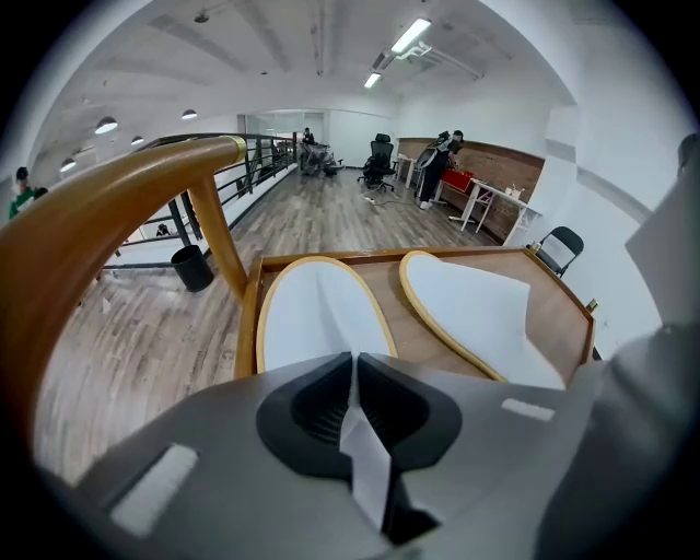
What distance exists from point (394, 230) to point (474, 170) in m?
2.349

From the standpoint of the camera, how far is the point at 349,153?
16.054 feet

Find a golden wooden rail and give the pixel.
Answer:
(100, 229)

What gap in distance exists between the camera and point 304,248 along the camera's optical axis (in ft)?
4.593

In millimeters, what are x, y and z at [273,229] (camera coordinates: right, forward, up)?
(-830, 1620, 484)

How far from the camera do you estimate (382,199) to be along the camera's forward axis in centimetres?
280.4

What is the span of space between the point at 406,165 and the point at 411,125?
51.36 inches

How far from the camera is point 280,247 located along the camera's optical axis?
1.376 m

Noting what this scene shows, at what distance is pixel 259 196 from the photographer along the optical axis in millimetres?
2226

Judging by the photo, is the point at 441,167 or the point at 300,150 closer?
the point at 441,167

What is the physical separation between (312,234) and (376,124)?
5.316m

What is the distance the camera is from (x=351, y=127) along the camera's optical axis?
167.61 inches

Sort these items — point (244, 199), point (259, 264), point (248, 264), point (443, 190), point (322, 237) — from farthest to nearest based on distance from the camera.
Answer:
point (443, 190) > point (244, 199) > point (322, 237) > point (248, 264) > point (259, 264)

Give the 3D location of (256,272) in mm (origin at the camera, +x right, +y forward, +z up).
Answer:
(-99, 157, 2)

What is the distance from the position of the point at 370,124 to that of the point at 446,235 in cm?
491.2

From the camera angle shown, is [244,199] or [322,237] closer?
[322,237]

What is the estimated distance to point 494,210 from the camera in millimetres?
2122

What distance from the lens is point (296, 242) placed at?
1.467 metres
